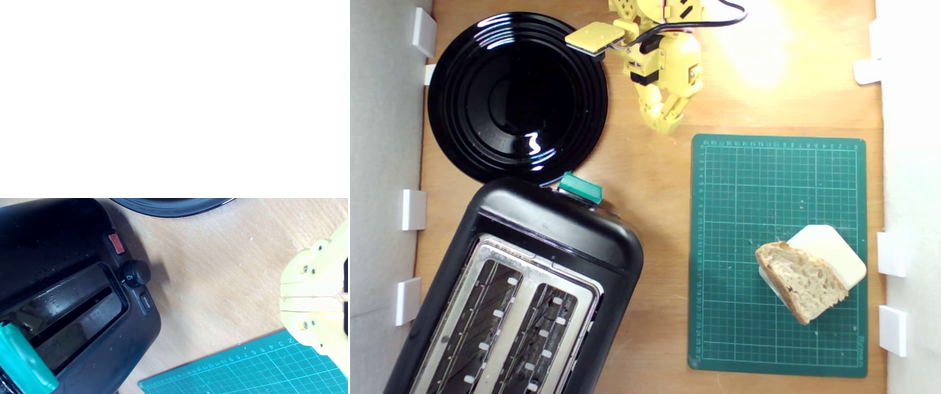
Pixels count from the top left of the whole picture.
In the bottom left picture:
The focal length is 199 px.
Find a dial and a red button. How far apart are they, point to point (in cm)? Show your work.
Dial: pixel (136, 273), depth ≈ 25.1 cm
Red button: pixel (117, 243), depth ≈ 26.1 cm
Offset across the image ≈ 4.8 cm
Depth offset = 26.1 − 25.1 = 1.0 cm
Distance = √(offset across the image² + depth offset²) = √(4.8² + 1.0²) = 4.9 cm
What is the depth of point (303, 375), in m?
0.303
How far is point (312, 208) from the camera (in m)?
0.207
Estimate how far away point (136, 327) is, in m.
0.272
